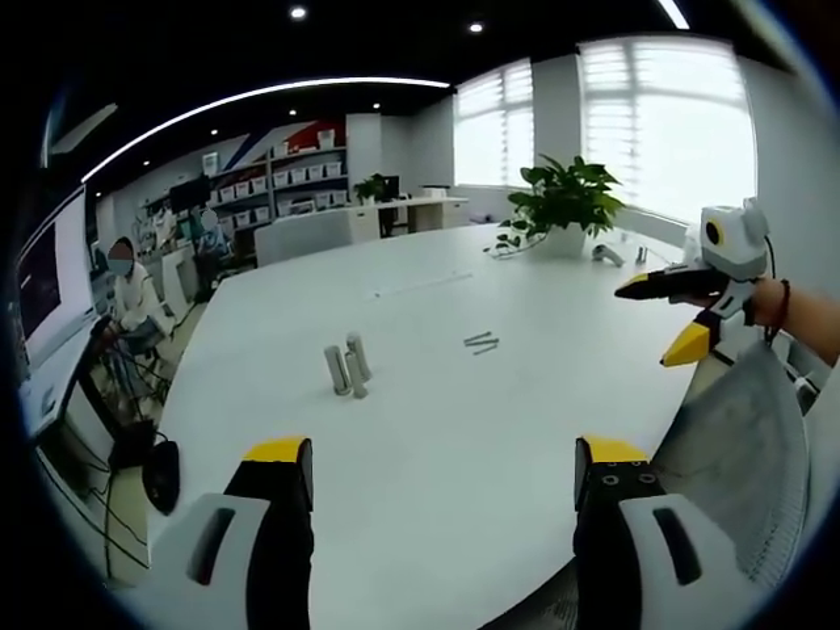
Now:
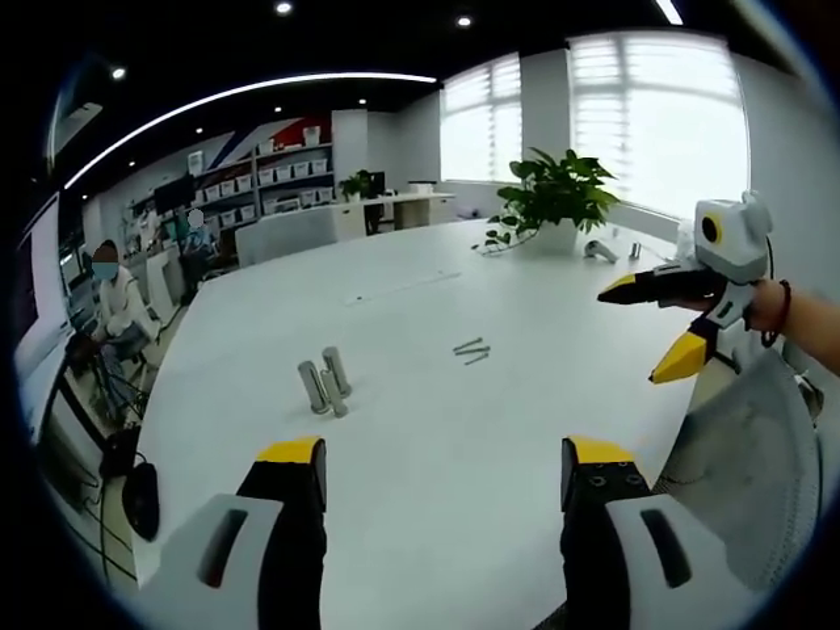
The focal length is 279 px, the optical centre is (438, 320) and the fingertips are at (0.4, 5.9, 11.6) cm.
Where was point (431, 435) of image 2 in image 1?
[442, 415]
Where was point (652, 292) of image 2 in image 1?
[663, 289]
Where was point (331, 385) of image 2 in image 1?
[354, 368]
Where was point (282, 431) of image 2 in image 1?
[305, 411]
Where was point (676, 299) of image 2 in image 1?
[685, 295]
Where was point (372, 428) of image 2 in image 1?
[388, 411]
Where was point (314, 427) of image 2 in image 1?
[335, 407]
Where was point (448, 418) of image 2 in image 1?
[458, 401]
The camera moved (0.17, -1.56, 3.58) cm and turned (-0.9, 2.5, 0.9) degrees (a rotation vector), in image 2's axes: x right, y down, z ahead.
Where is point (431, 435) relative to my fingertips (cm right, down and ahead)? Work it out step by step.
In image 1: (442, 415)
Lens distortion: too large to triangulate
Depth by eye ≈ 27.4 cm
Right of the camera ≈ -0.8 cm
Down from the camera ≈ 12.0 cm
Offset = (right, down, depth) - fingertips = (-0.8, 12.0, 27.4) - (0.4, 5.9, 11.6) = (-1.2, 6.1, 15.8) cm
Between the fingers? no
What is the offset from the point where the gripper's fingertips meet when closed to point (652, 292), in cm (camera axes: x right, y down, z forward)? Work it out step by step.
In image 1: (663, 289)
Lens distortion: too large to triangulate
Depth by eye ≈ 21.4 cm
Right of the camera ≈ 21.2 cm
Down from the camera ≈ -2.8 cm
Offset = (right, down, depth) - fingertips = (21.2, -2.8, 21.4) - (0.4, 5.9, 11.6) = (20.8, -8.7, 9.8) cm
Between the fingers? no
